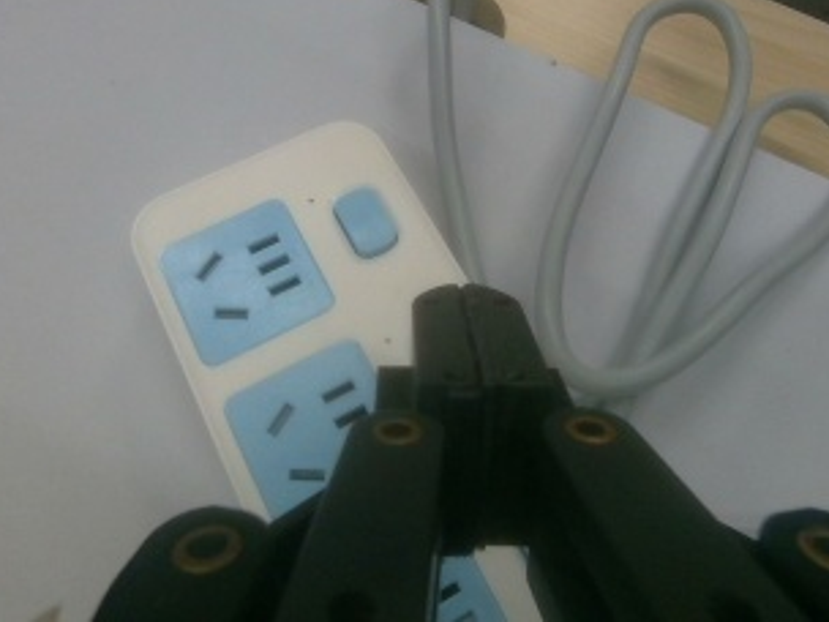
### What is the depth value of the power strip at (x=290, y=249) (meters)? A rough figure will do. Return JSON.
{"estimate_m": 0.15}

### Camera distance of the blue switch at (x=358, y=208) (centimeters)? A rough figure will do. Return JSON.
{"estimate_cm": 15}

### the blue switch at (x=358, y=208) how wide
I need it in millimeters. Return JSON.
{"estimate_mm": 12}

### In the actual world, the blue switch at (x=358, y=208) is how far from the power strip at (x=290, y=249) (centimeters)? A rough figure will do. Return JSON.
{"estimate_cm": 2}

